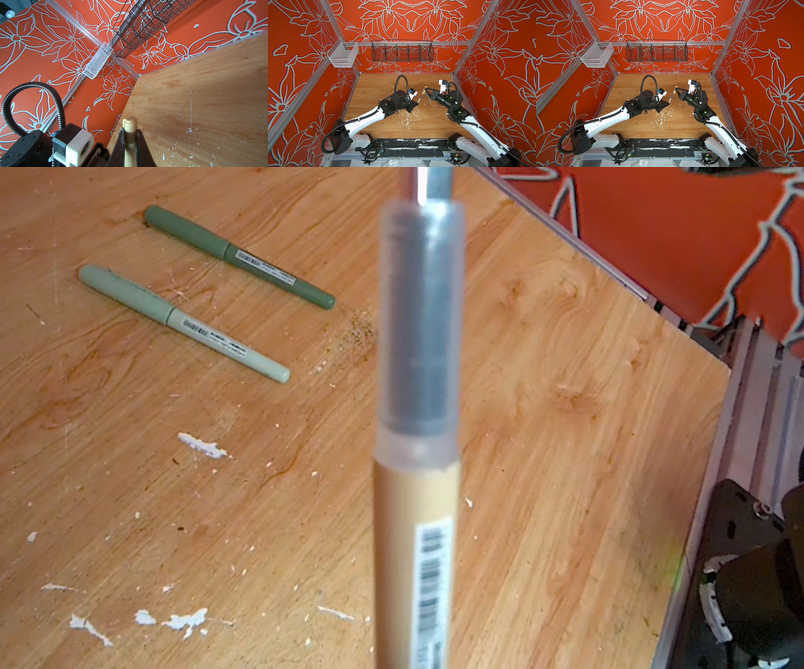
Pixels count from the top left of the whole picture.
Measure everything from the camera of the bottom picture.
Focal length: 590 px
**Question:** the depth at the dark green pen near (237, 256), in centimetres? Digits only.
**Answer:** 40.7

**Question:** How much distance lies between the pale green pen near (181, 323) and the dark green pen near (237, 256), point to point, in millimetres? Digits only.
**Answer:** 66

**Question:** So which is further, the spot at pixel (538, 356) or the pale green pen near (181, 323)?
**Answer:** spot at pixel (538, 356)

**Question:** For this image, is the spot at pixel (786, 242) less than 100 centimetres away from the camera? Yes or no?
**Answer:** yes

